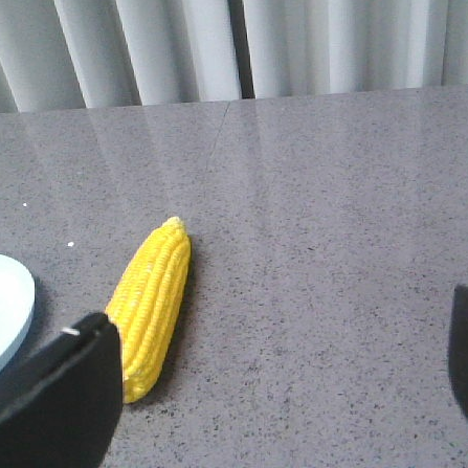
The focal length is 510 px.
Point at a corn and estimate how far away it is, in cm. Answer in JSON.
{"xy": [142, 308], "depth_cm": 35.2}
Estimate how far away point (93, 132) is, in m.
0.712
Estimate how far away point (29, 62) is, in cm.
77.2
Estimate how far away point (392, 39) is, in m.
0.723
